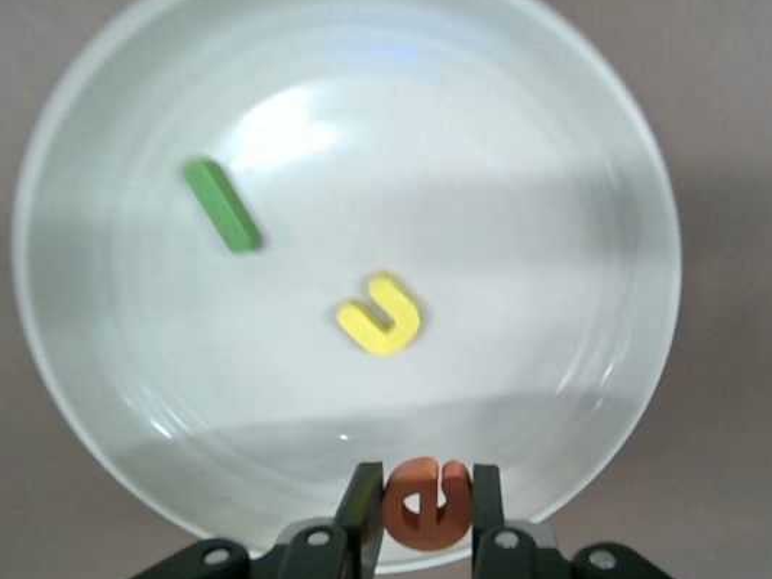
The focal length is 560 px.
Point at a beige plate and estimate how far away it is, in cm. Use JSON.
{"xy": [478, 119], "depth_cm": 17.8}
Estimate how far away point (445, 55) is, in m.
0.17
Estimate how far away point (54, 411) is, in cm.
20.0
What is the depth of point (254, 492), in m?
0.20
